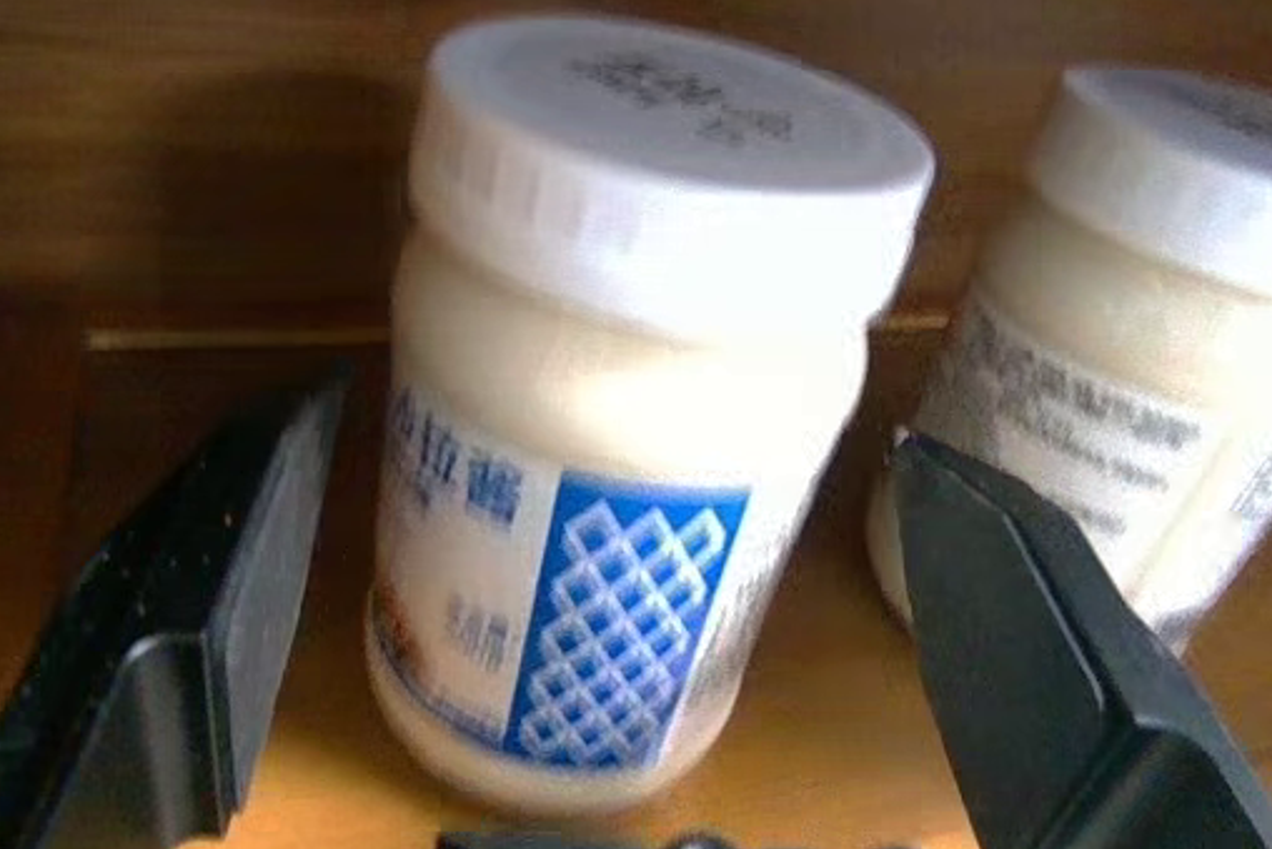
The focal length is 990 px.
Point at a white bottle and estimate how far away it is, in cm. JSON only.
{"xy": [652, 261], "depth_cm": 9.2}
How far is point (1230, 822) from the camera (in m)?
0.068
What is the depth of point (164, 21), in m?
0.170
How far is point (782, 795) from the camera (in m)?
0.135
